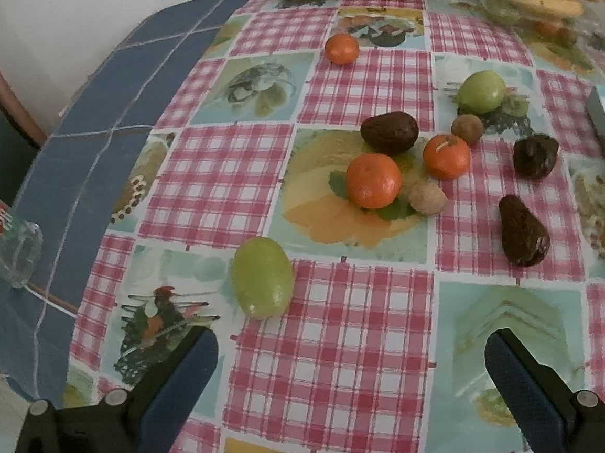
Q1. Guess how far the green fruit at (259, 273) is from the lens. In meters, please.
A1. 0.184 meters

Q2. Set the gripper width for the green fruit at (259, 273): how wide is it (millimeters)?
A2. 38 millimeters

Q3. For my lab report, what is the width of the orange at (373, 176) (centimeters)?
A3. 3.8 centimeters

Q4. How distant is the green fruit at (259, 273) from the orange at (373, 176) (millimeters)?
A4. 96 millimeters

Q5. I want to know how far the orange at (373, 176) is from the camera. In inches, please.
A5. 8.3 inches

